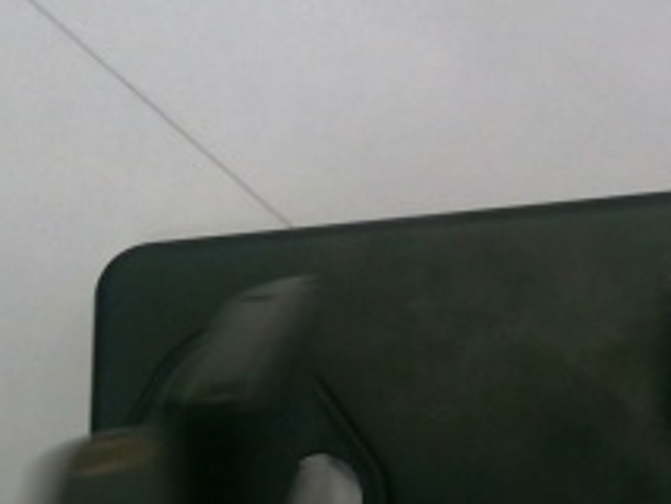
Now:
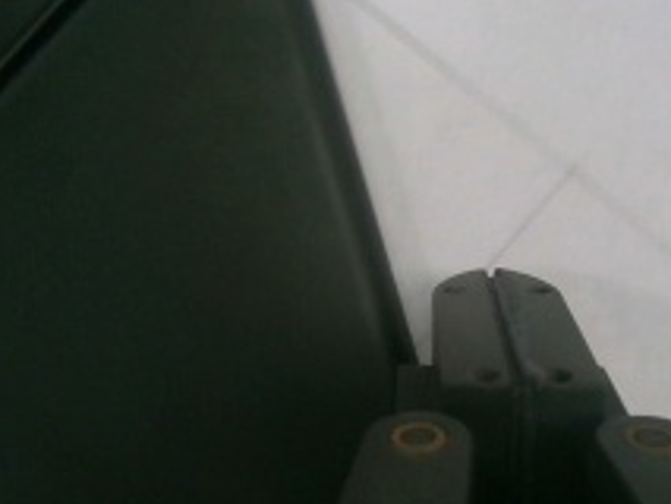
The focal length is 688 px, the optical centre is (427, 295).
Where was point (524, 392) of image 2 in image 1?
out of view
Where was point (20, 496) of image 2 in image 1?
out of view
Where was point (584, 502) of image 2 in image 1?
on the gripper
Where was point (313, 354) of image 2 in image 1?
out of view
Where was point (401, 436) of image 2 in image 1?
on the gripper
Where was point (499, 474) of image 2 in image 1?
out of view
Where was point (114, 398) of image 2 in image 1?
out of view
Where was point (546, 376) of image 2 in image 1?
out of view
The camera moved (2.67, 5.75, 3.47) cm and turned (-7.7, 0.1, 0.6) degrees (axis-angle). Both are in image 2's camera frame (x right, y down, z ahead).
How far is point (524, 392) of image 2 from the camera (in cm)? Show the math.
Match in image 1: out of view, so can't triangulate
Depth ~ 7.4 cm
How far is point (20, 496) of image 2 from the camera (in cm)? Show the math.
Match in image 1: out of view, so can't triangulate
Depth ~ 9.4 cm
